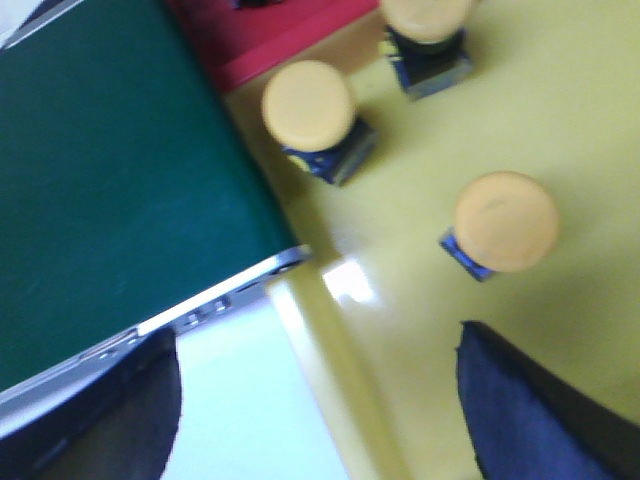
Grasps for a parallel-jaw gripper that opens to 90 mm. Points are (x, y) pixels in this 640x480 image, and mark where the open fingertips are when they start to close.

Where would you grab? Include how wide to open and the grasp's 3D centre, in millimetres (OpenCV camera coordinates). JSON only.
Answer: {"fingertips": [[452, 171], [538, 286]], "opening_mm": 61, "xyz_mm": [77, 0, 215]}

